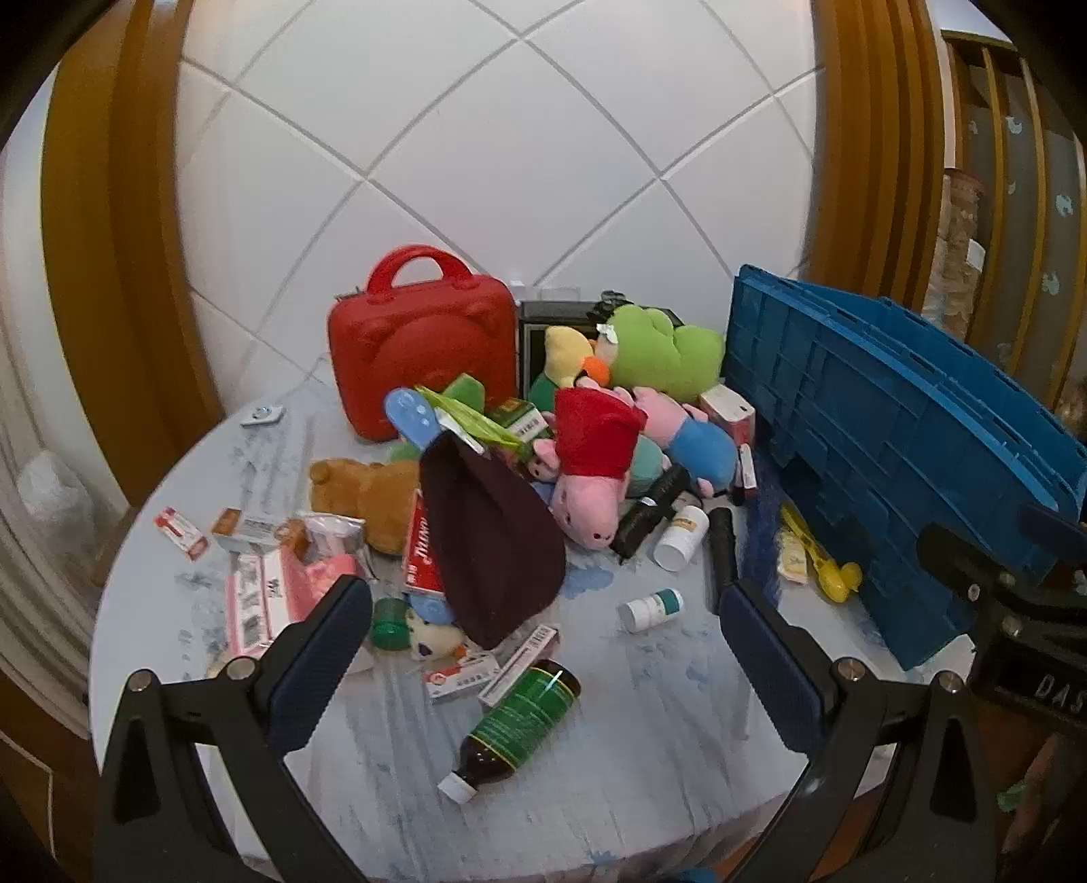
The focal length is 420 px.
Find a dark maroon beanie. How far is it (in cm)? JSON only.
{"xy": [493, 543], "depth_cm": 38.0}
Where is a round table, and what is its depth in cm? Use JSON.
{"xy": [646, 767], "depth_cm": 27.8}
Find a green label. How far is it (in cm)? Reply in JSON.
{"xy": [521, 723], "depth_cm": 27.8}
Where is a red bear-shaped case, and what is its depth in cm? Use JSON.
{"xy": [420, 339], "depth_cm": 57.6}
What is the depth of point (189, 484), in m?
0.53
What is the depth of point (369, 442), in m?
0.64
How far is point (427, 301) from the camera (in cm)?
57.1
